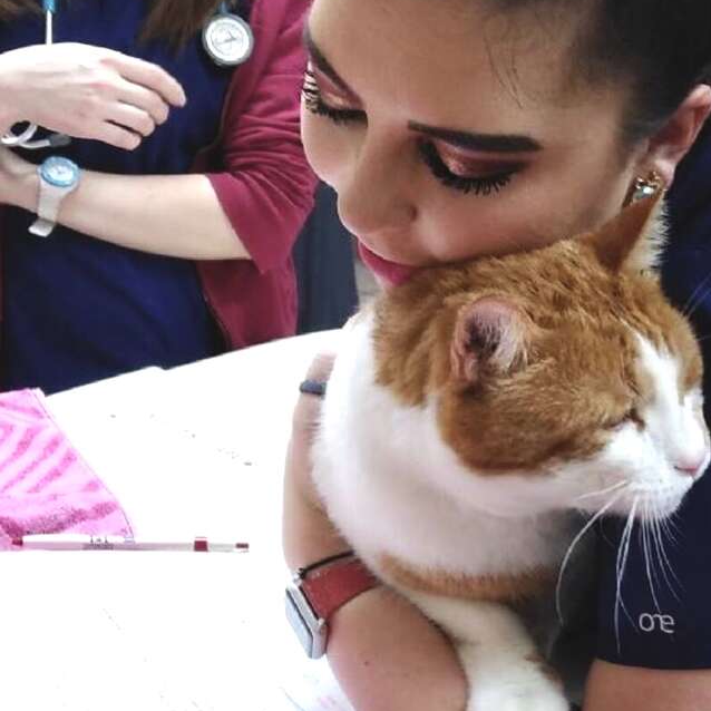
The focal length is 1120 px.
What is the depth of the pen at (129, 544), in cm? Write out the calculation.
Opposite edges: (10, 543), (248, 543)
True size across the view ~ 19.7 cm
Size in pixels = 248 - 10 = 238 px
Distance = focal length * true size / size in pixels = 1120 * 19.7 / 238 = 92.7 cm
